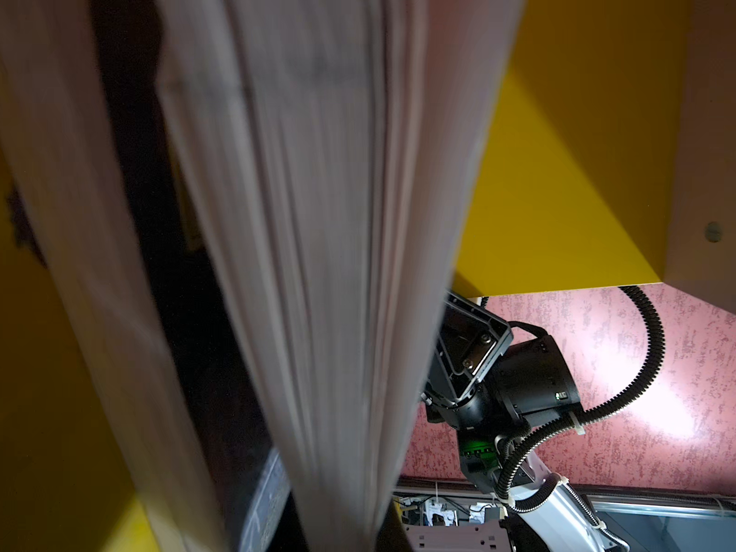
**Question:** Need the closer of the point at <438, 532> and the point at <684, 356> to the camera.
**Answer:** point at <438, 532>

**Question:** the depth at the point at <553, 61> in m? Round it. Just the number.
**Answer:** 0.19

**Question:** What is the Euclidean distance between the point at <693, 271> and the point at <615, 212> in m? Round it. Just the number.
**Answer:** 0.05

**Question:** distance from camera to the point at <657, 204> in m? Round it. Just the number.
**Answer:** 0.21

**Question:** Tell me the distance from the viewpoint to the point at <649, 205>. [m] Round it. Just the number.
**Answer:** 0.21

